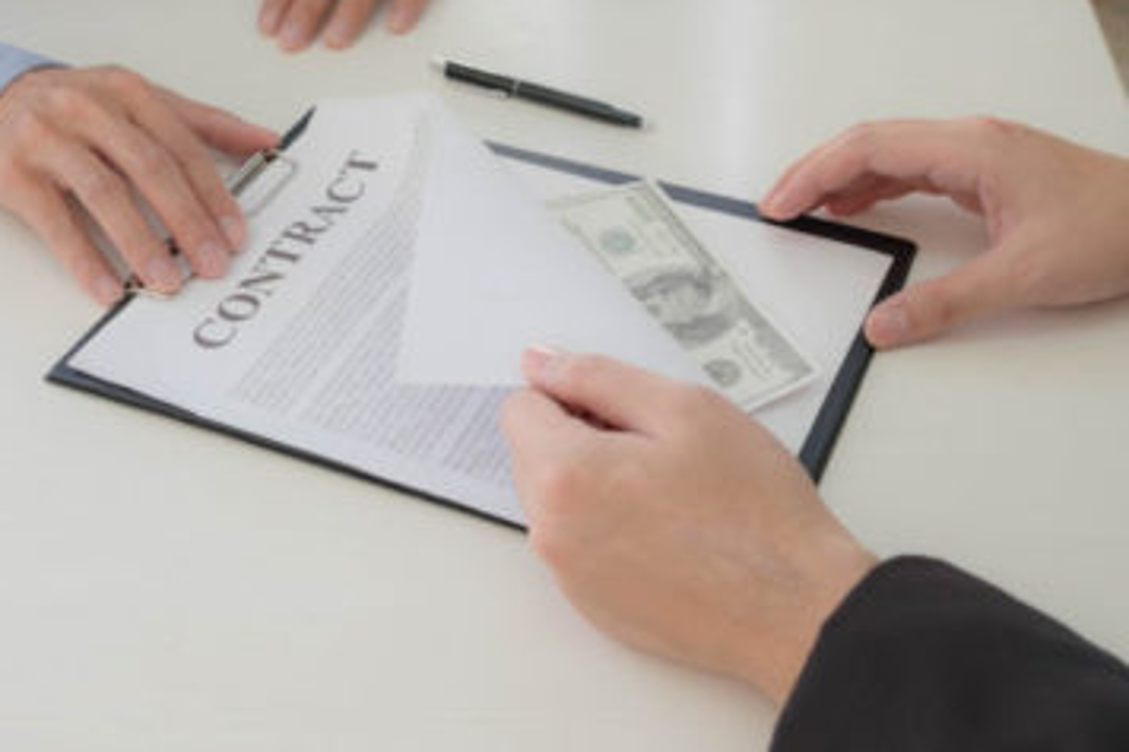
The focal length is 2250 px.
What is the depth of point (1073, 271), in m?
0.981
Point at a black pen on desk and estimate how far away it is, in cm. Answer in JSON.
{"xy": [537, 93], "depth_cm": 113.9}
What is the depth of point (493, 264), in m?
0.985
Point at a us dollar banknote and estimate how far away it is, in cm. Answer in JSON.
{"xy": [686, 290], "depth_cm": 100.5}
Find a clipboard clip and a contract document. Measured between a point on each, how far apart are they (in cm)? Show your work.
Clipboard clip: at (245, 198), depth ≈ 106.3 cm
Contract document: at (363, 312), depth ≈ 98.4 cm
Difference across the image ≈ 8.0 cm
Depth difference = 106.3 - 98.4 = 7.9 cm
Distance = √(difference across the image² + depth difference²) = √(8.0² + 7.9²) = 11.2 cm
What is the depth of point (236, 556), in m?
0.897
